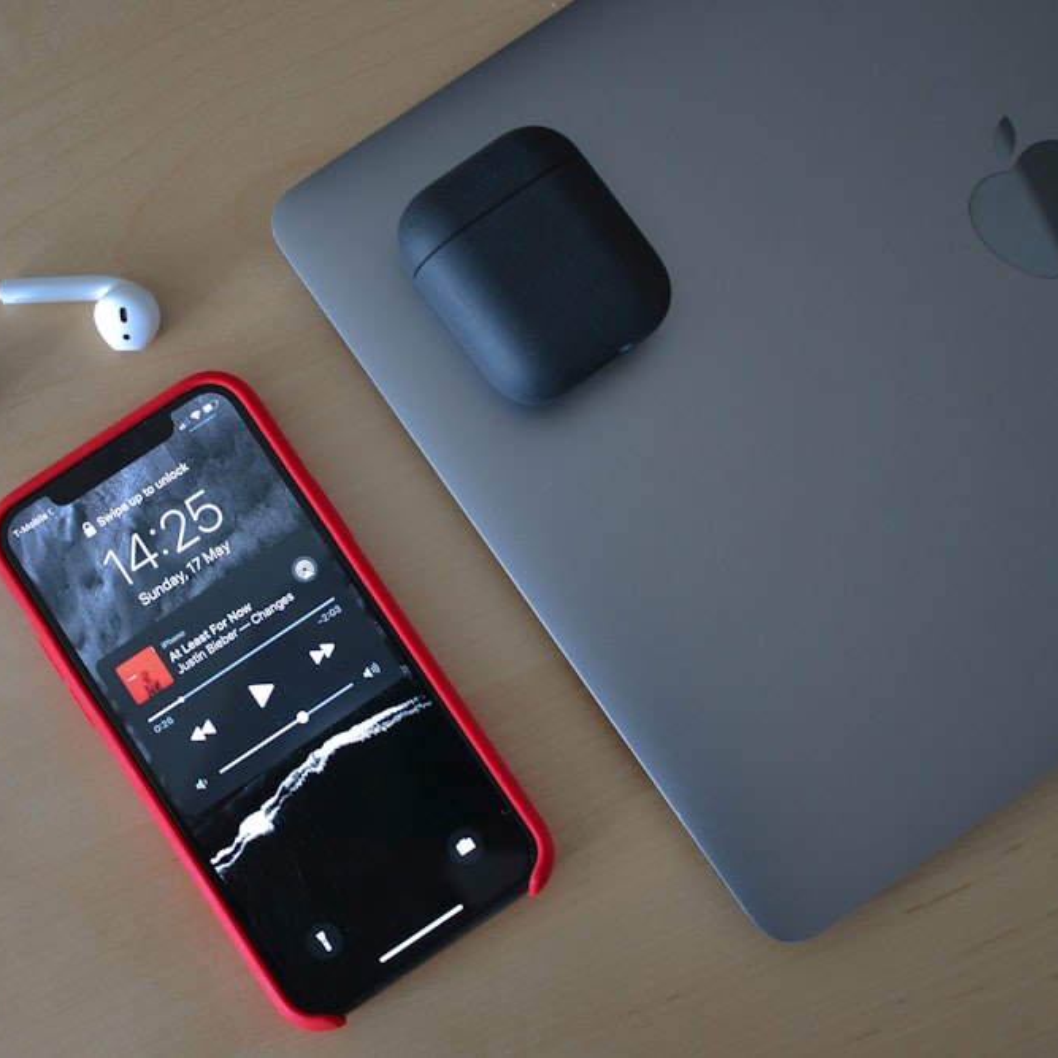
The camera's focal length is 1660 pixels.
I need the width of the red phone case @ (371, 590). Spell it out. Seven centimetres
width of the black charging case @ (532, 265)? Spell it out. Five centimetres
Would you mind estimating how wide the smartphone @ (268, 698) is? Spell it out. Seven centimetres
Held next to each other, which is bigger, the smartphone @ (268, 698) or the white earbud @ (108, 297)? The smartphone
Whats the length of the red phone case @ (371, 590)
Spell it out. Fifteen centimetres
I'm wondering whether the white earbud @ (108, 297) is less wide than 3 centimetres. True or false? True
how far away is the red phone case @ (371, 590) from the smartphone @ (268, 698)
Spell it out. Three centimetres
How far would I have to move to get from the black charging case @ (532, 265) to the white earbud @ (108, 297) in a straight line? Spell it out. Ten centimetres
